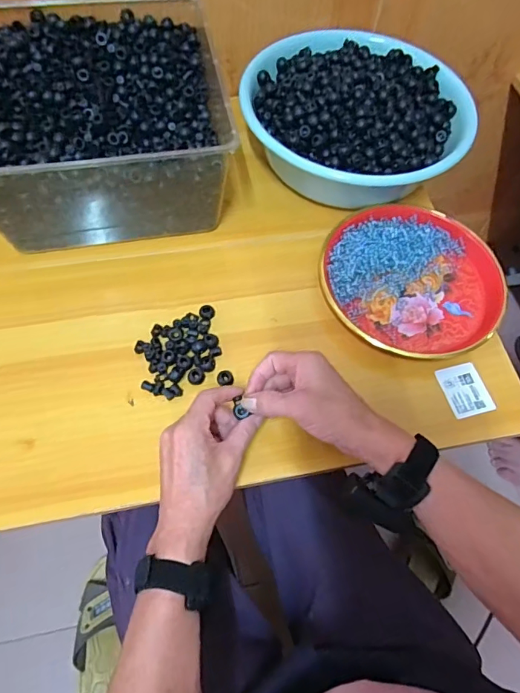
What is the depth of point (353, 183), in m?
0.58
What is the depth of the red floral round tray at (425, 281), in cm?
57.4
